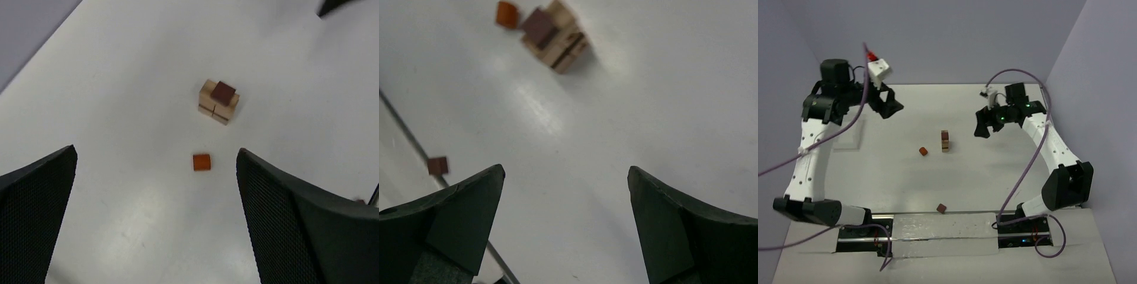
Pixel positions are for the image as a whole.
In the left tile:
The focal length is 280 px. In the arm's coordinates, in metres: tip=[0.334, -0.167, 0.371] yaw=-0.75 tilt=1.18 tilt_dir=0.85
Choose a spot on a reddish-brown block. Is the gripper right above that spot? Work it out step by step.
Reddish-brown block: pixel (224, 93)
Where the gripper would land: (181, 189)
Offset right in the image ≈ 0.072 m
Offset up in the image ≈ 0.140 m
Image right, in the arm's axes = (cos(yaw), sin(yaw)) = (cos(-0.75), sin(-0.75)) = (0.732, -0.682)
Image up, in the arm's axes = (-sin(yaw), cos(yaw)) = (0.682, 0.732)
Move = offset right × image right + offset up × image up = 0.072 × (0.732, -0.682) + 0.140 × (0.682, 0.732) = (0.148, 0.053) m
Goal = tip + move = (0.334, -0.167) + (0.148, 0.053) = (0.482, -0.114) m
Length of the move = √(0.148² + 0.053²) = 0.157 m
Lined up (within 0.02 m)? 0.157 ≥ 0.02, so no
